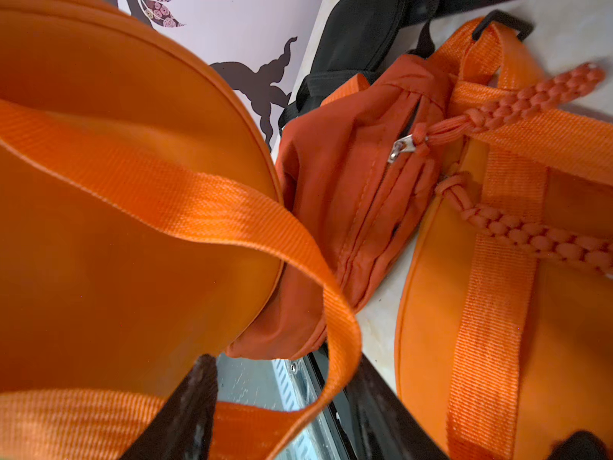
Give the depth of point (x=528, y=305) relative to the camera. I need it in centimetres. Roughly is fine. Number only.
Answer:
14
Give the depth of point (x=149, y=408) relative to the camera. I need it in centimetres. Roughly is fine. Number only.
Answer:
9
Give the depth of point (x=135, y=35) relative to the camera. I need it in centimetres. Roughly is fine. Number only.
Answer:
8
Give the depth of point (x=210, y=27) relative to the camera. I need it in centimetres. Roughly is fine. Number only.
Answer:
49
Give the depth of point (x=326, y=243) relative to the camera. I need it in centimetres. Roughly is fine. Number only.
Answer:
19
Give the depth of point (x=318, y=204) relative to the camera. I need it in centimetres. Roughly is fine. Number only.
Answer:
17
